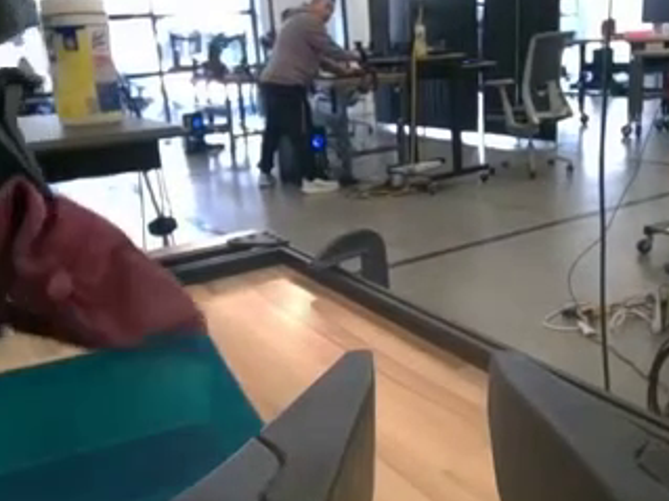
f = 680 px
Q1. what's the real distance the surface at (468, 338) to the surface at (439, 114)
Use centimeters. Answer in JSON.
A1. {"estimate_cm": 441.1}

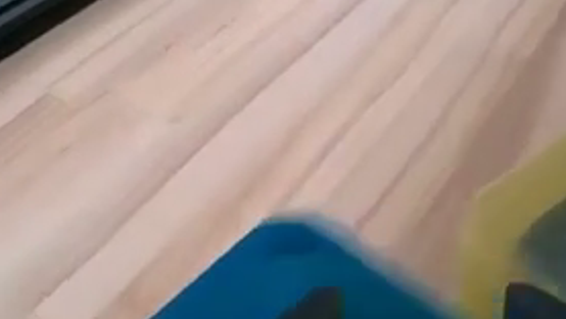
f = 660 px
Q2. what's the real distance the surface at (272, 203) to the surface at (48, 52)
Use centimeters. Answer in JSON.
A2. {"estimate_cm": 17.3}

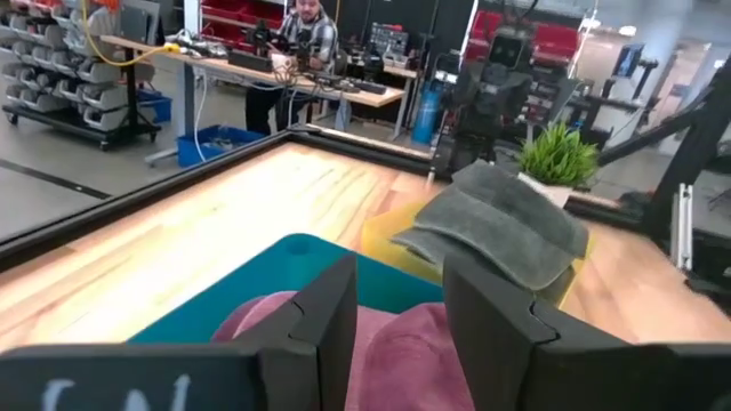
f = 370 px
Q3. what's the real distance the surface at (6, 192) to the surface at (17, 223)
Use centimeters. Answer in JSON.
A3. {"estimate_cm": 42.8}

